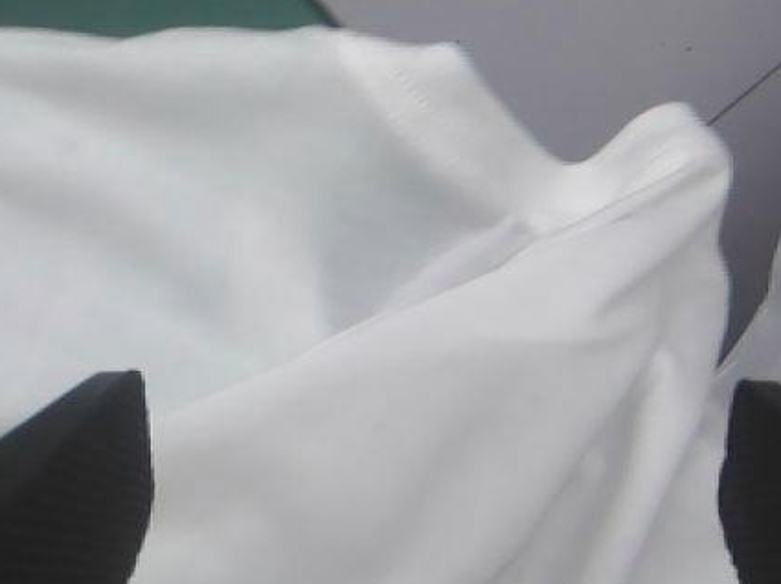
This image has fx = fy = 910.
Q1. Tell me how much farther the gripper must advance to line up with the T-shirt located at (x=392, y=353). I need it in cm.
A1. 11.7 centimetres

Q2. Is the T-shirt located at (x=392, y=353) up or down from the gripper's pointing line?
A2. Down

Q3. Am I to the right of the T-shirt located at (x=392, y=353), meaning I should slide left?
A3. Yes

